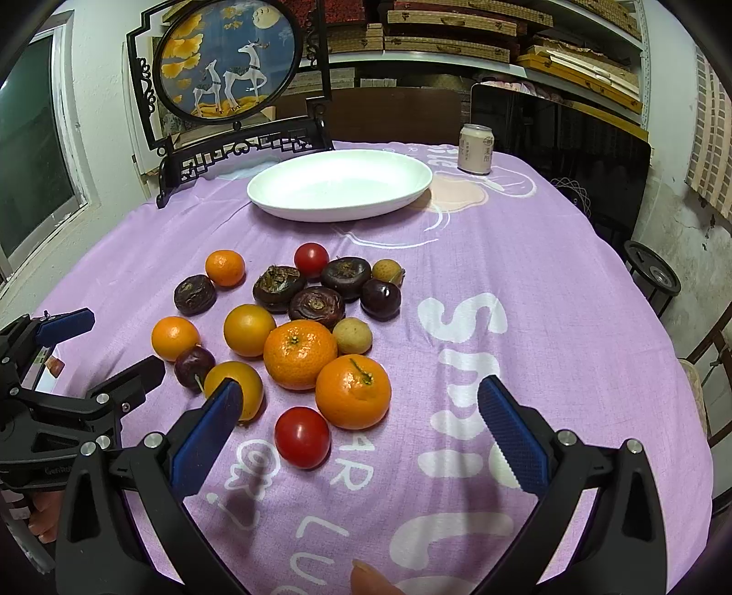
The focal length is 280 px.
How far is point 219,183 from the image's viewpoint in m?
0.49

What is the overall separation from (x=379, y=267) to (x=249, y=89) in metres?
0.50

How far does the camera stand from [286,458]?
0.397 ft

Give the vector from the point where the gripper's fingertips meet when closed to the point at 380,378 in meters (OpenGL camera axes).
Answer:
(0.008, -0.004, -0.009)

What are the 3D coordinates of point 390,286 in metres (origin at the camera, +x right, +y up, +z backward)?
(0.020, 0.009, -0.202)

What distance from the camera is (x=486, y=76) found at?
0.86 m

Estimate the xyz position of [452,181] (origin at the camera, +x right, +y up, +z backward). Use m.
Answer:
(0.145, 0.190, -0.412)

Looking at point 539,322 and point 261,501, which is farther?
point 539,322

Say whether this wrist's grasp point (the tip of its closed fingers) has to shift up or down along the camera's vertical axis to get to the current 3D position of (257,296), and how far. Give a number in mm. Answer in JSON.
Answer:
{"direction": "up", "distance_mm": 39}

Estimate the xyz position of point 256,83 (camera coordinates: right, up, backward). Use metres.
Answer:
(-0.210, 0.428, -0.408)

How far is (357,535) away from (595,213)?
1.45m

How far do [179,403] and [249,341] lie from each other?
0.236 feet

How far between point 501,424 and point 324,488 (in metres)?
0.10

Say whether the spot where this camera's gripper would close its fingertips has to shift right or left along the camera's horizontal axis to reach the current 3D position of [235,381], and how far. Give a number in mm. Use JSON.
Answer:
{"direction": "left", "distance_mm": 53}

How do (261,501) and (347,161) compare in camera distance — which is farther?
(347,161)

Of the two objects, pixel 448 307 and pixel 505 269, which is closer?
pixel 448 307

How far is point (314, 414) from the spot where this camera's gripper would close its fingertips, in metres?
0.04

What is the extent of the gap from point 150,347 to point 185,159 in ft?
1.58

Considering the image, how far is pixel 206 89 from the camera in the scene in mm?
375

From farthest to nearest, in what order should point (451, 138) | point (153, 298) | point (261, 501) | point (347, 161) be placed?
point (451, 138) > point (347, 161) > point (153, 298) > point (261, 501)

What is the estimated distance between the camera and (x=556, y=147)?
0.83 meters

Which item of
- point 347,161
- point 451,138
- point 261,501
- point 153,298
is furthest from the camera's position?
point 451,138

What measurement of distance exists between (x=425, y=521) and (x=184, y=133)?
1.71 meters

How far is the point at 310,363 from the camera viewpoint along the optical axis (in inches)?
5.92

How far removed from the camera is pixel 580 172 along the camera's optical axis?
0.86 meters

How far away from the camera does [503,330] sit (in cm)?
18.8

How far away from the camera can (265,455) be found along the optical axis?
0.14m
